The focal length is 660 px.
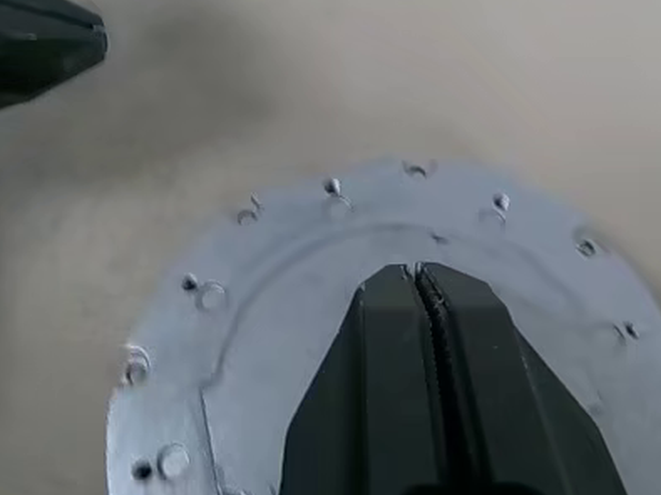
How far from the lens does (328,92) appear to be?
171 mm

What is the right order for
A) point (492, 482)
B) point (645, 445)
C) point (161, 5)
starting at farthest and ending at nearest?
point (161, 5), point (645, 445), point (492, 482)

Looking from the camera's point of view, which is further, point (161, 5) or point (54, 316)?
point (161, 5)

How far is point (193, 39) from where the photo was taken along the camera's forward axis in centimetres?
18.2

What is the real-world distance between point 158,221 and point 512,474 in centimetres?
11.8

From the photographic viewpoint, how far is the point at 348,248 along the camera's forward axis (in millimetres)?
112

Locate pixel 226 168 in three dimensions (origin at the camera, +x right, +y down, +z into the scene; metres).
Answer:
(-0.025, -0.019, 0.163)

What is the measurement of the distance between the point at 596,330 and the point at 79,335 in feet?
0.350

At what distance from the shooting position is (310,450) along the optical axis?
0.063 m

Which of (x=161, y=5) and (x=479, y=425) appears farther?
(x=161, y=5)

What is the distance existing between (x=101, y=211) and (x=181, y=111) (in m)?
0.033

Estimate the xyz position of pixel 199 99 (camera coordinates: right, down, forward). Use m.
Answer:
(-0.034, -0.039, 0.173)

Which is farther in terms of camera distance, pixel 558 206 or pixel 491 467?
pixel 558 206

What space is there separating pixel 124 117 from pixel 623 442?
0.449 ft

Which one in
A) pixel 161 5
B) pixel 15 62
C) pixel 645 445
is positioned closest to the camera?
pixel 645 445

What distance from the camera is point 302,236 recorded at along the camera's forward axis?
11.4cm

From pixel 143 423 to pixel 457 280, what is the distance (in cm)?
5.1

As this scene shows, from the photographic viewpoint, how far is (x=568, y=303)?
0.350 ft

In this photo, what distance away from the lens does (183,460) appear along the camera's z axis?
98mm

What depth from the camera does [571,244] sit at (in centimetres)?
11.2

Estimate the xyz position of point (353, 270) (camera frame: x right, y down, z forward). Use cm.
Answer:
(0.4, 0.4, 10.9)

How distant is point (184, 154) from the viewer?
16.6 cm
